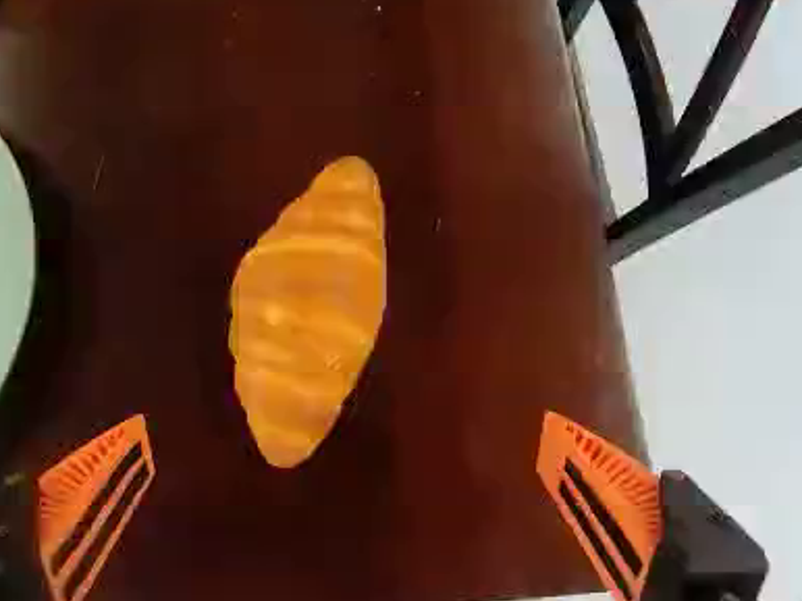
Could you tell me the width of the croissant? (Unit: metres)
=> Roughly 0.064 meters
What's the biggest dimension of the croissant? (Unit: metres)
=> Roughly 0.120 meters
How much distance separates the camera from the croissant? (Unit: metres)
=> Roughly 0.197 meters
